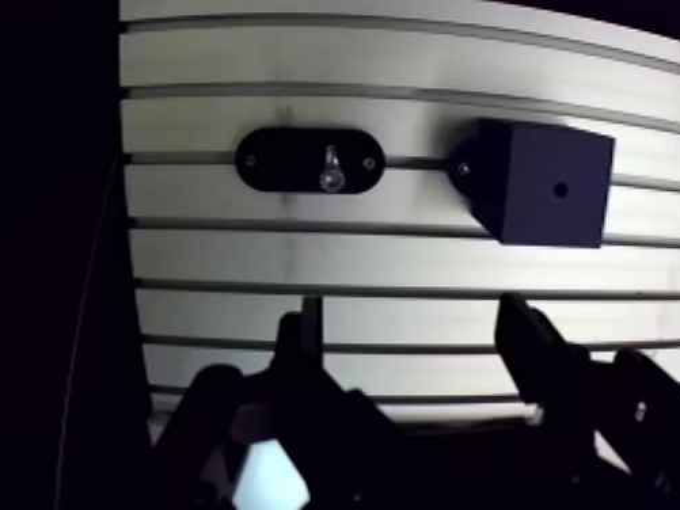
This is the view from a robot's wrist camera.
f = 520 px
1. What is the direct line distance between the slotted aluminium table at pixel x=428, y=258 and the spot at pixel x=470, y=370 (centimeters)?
Approximately 10.9 centimeters.
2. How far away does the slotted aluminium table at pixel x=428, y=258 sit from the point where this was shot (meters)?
The camera is 0.393 meters from the slotted aluminium table at pixel x=428, y=258.
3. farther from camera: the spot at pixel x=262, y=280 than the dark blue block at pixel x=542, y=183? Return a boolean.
True
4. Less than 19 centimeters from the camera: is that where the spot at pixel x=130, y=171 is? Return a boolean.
False
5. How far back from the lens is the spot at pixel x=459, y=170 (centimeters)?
Roughly 36.2 centimeters from the viewpoint.
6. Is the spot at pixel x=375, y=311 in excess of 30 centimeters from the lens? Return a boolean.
True
